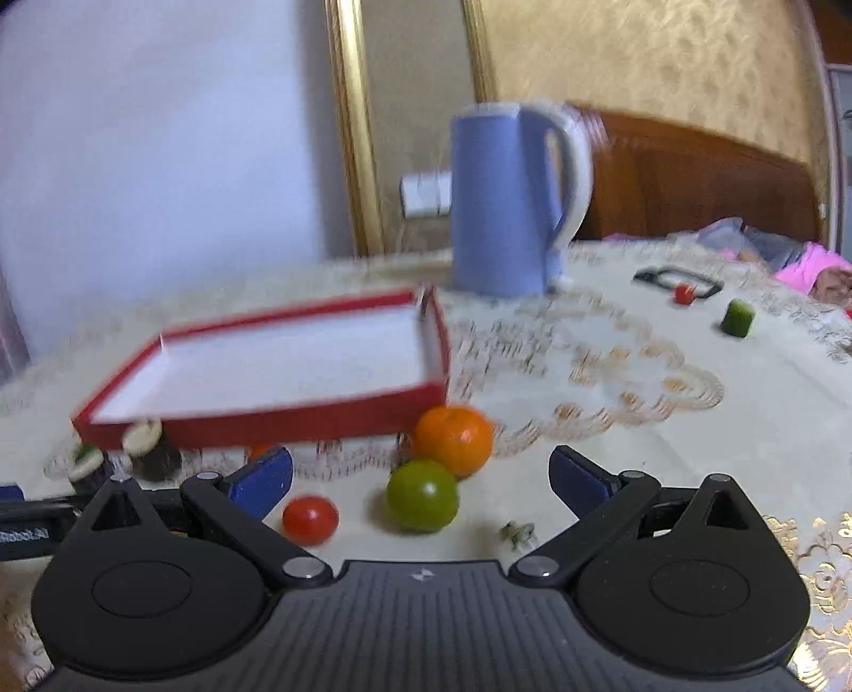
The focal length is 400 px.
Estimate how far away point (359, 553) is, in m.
0.170
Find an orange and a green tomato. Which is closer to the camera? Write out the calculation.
Orange: at (451, 436), depth: about 20.2 cm
Green tomato: at (421, 493), depth: about 17.1 cm
Depths: 17.1 < 20.2
Closer: green tomato
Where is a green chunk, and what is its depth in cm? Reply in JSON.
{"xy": [738, 320], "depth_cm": 30.3}
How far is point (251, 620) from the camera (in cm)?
4.2
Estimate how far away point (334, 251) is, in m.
1.018
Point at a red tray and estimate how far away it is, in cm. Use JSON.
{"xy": [353, 366], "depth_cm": 33.7}
